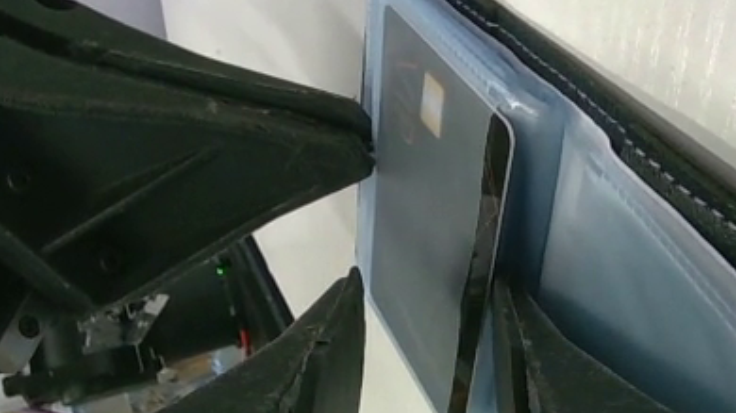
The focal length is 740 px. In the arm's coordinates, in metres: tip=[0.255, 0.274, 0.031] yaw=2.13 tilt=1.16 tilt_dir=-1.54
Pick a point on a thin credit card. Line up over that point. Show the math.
Thin credit card: pixel (446, 146)
Where the gripper would land: (456, 287)
Gap right in the picture ≈ -0.004 m
Gap up in the picture ≈ 0.029 m
Picture right, in the arm's axes = (cos(yaw), sin(yaw)) = (cos(2.13), sin(2.13)) = (-0.531, 0.848)
Picture up, in the arm's axes = (-sin(yaw), cos(yaw)) = (-0.848, -0.531)
Move = gap right × picture right + gap up × picture up = -0.004 × (-0.531, 0.848) + 0.029 × (-0.848, -0.531) = (-0.022, -0.019) m
New position = tip + move = (0.255, 0.274) + (-0.022, -0.019) = (0.233, 0.255) m
Length of the move = √((-0.022)² + (-0.019)²) = 0.029 m
Lined up before moving (within 0.02 m)? 0.029 ≥ 0.02, so no
